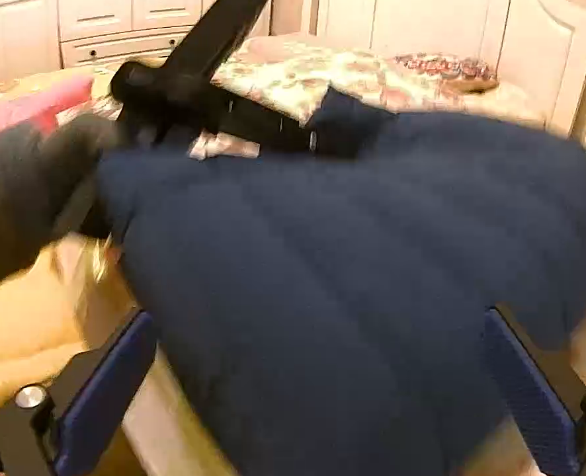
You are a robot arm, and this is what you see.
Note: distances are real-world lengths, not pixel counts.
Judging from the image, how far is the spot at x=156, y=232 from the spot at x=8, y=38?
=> 2.141 m
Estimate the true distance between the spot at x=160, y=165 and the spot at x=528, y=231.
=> 0.197 m
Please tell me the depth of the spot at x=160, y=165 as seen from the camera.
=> 0.209 m
